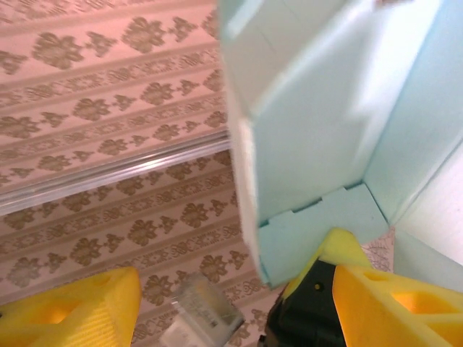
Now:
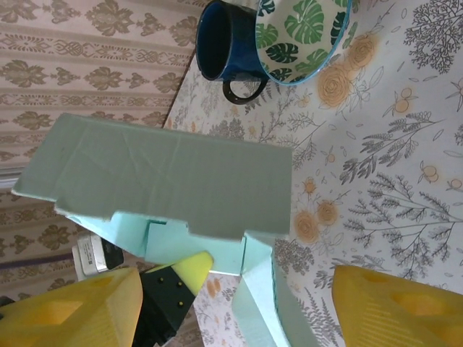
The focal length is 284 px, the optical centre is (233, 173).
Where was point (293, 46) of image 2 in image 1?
out of view
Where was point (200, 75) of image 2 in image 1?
out of view
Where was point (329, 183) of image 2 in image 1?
out of view
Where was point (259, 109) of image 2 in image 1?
out of view
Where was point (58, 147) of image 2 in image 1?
moved
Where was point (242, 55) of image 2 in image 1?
out of view
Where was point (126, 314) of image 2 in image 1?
on the gripper
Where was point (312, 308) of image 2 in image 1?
out of view
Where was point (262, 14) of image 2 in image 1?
out of view
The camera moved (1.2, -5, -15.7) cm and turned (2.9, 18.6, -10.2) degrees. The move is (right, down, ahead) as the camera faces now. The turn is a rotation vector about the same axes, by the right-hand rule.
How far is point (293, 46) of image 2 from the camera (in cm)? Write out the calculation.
In image 1: out of view, so can't triangulate
Depth by eye ≈ 31.5 cm
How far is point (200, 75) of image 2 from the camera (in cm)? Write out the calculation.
In image 1: out of view, so can't triangulate
Depth by eye ≈ 55.2 cm
